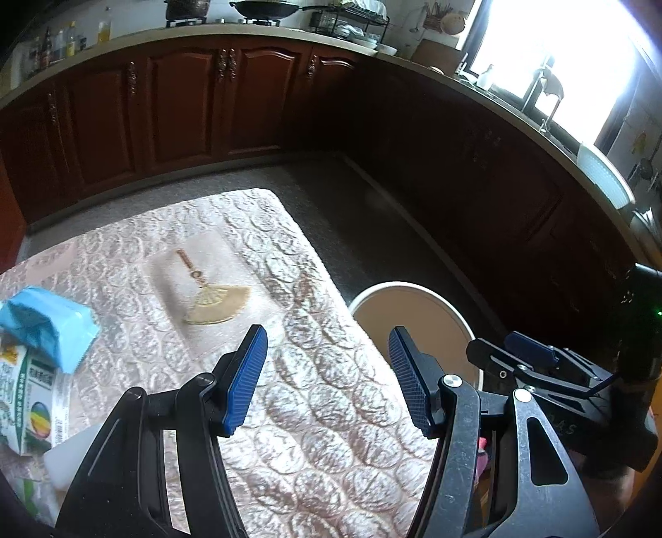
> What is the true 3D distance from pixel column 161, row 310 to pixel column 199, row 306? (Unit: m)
0.042 m
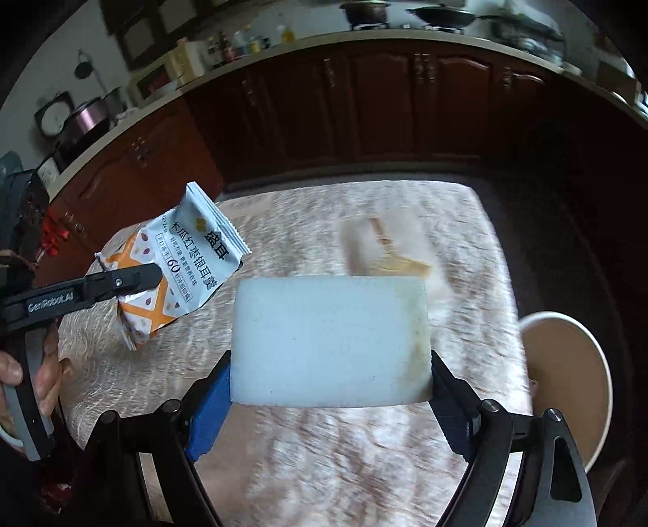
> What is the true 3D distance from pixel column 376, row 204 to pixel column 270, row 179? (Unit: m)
1.252 m
